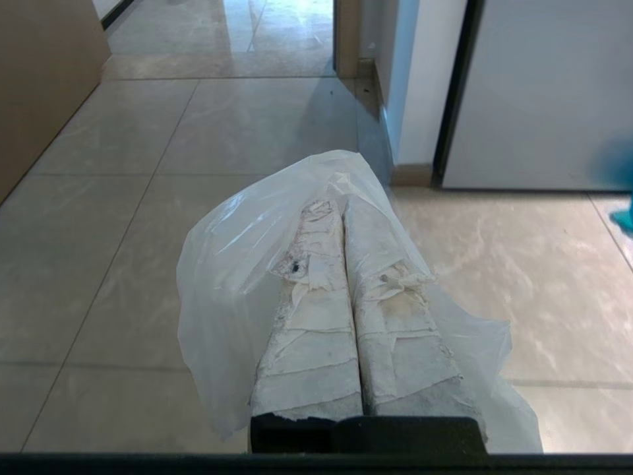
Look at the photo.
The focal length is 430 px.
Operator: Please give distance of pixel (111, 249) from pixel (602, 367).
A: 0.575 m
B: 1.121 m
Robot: B
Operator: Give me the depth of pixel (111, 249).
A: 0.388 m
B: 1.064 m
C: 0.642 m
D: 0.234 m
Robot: B
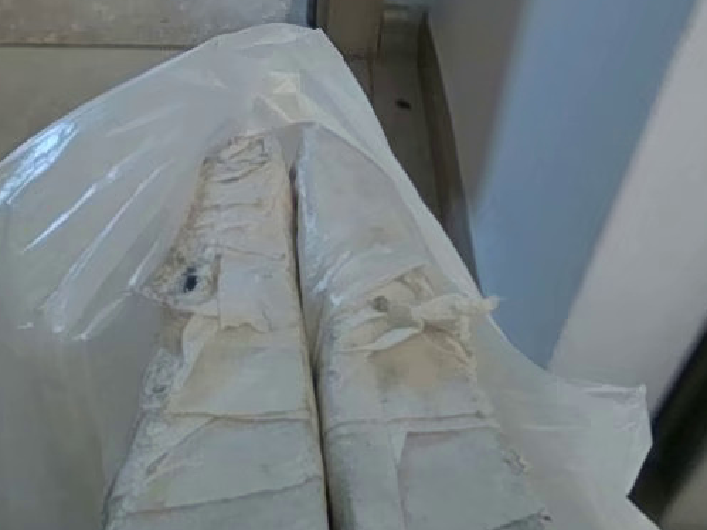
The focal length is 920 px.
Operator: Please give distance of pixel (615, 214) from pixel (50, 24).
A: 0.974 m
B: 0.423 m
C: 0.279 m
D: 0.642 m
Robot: A
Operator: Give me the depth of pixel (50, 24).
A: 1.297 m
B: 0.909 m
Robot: A
